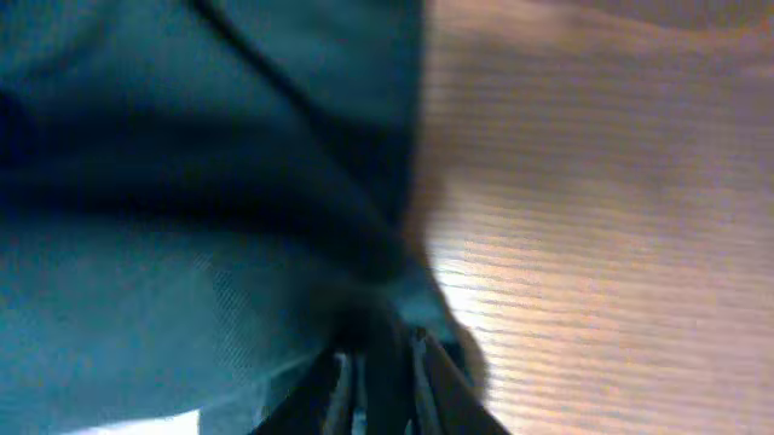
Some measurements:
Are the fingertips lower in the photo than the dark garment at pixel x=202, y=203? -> yes
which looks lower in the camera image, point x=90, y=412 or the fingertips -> point x=90, y=412
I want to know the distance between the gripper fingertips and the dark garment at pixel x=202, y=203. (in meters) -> 0.086
